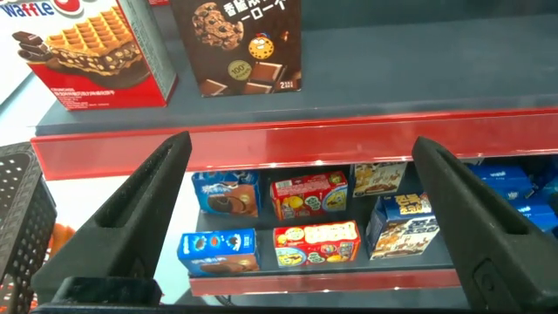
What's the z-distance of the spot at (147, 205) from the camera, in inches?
about 3.4 inches
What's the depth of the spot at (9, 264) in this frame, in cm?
about 21.8 centimeters
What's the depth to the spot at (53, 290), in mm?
about 62 millimeters
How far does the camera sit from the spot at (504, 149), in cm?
about 22.8 centimeters
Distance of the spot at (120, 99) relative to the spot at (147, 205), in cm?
about 17.8 centimeters
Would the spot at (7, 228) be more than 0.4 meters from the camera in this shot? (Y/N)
N
